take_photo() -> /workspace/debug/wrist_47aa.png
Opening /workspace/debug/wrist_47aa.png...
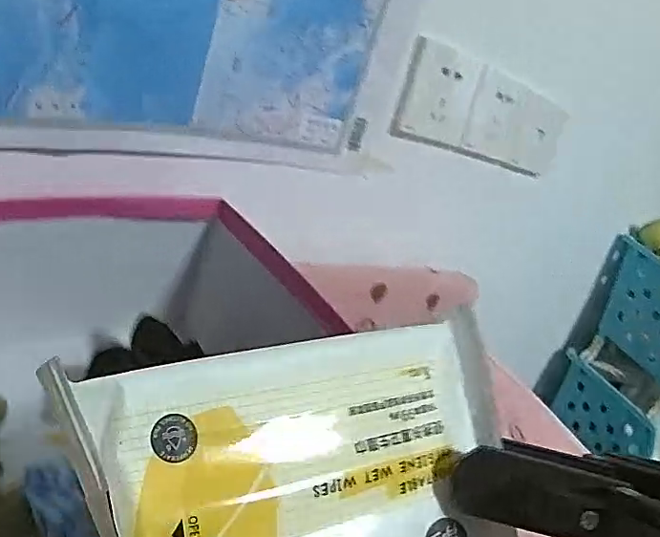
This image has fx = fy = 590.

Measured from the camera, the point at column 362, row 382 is 15.6 centimetres away.
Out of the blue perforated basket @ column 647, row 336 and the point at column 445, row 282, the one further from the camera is the blue perforated basket @ column 647, row 336.
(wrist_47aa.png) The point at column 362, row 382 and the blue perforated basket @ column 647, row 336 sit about 87.1 centimetres from each other.
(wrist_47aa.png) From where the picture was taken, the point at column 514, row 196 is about 64.0 centimetres away.
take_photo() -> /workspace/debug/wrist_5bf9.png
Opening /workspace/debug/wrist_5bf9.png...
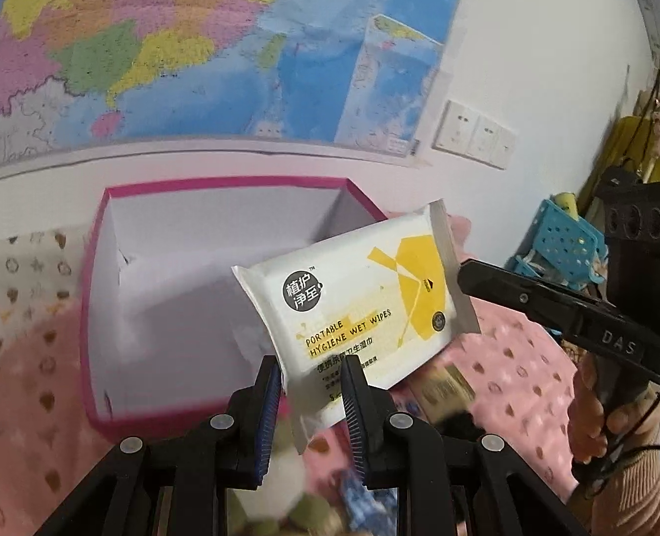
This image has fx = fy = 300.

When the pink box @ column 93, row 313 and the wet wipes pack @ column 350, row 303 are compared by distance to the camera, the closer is the wet wipes pack.
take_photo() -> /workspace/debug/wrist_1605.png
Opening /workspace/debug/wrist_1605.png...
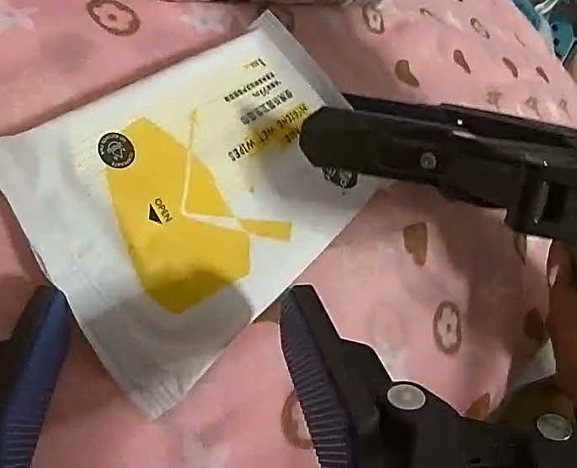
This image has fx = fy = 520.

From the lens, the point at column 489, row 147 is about 14.3 centimetres away.
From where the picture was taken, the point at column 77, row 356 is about 11.6 centimetres away.
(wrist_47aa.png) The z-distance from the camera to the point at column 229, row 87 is 37.4 centimetres.
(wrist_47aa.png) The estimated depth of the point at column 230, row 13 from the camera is 34.7 centimetres.
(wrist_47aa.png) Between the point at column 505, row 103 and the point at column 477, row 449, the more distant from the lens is the point at column 505, row 103.
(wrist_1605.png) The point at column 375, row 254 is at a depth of 18.9 centimetres.
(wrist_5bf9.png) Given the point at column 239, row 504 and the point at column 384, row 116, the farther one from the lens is the point at column 384, row 116.
